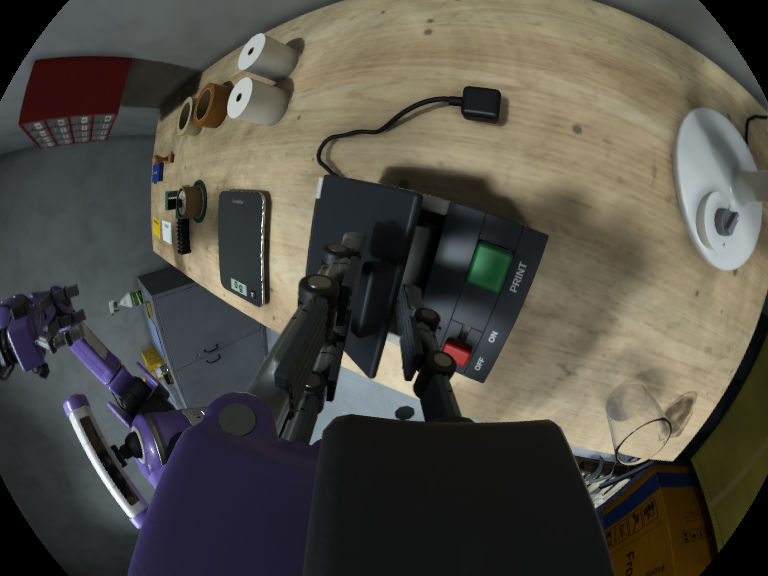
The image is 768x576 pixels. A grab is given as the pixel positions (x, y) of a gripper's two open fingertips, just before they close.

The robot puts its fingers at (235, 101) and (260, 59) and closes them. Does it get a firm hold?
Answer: No

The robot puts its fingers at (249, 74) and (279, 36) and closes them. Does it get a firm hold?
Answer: Yes

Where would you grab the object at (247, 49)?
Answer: [[251, 78], [278, 35]]

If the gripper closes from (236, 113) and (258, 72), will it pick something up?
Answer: No

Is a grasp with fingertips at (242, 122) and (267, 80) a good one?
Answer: Yes

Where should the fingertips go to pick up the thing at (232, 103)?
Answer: [[244, 125], [264, 77]]

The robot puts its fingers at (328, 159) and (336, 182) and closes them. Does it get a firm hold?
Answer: No

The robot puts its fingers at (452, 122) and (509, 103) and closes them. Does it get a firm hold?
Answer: Yes

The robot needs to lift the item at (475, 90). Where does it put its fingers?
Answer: [[436, 93], [487, 140]]

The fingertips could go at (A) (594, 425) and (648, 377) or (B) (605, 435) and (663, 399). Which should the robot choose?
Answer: B

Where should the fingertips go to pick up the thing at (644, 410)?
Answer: [[604, 435], [660, 395]]

